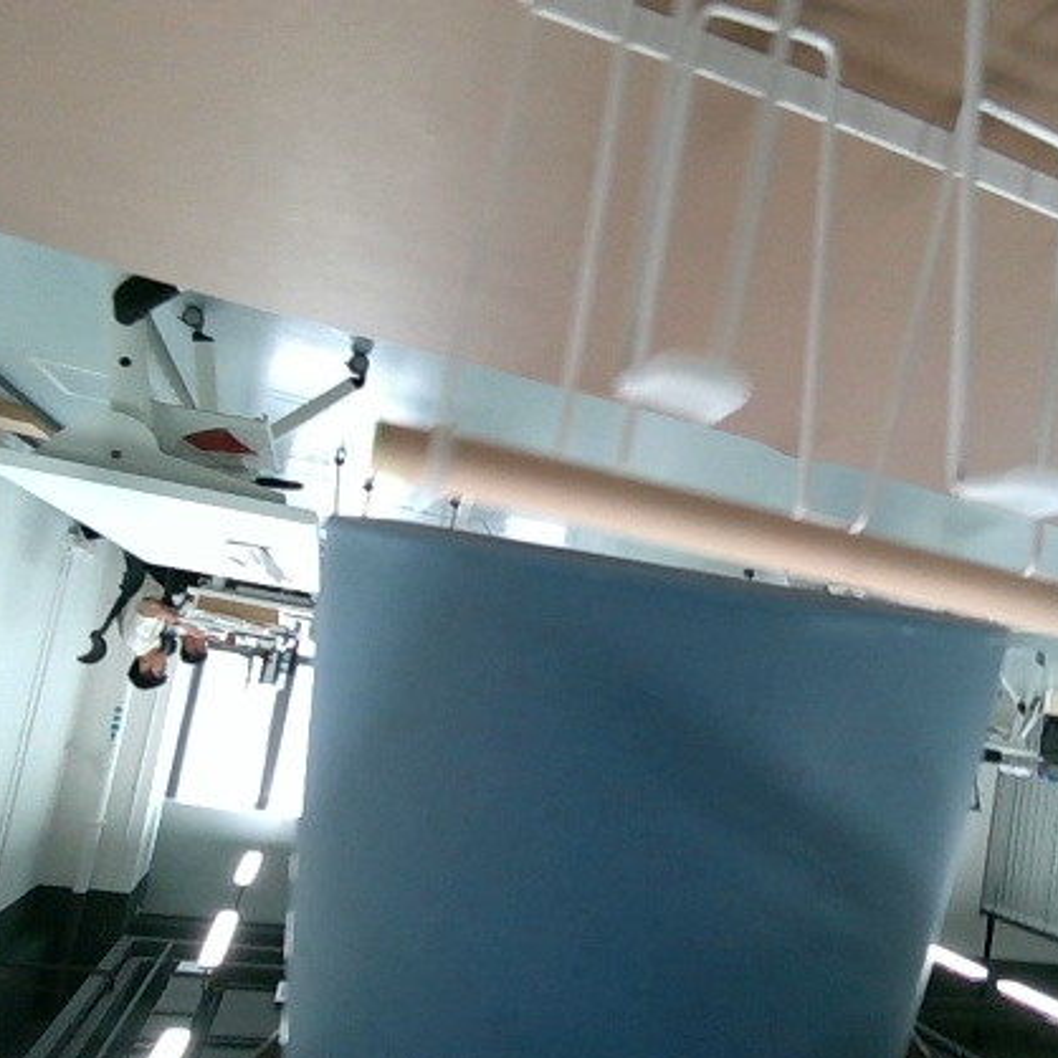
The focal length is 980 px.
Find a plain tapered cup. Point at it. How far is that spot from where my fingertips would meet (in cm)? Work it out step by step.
Where the fingertips would meet: at (609, 989), depth ≈ 16.4 cm
Plain tapered cup: at (613, 887), depth ≈ 8.8 cm
Ahead = object depth − fingertip depth = 8.8 − 16.4 = -7.6 cm
Right of the fingertips ≈ 0.5 cm
Down from the fingertips ≈ -3.8 cm
Straight-line distance = √(ahead² + right² + down²) = √((-7.6)² + 0.5² + (-3.8)²) = 8.5 cm
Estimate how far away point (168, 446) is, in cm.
167.1
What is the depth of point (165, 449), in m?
1.661
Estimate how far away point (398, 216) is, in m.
0.463
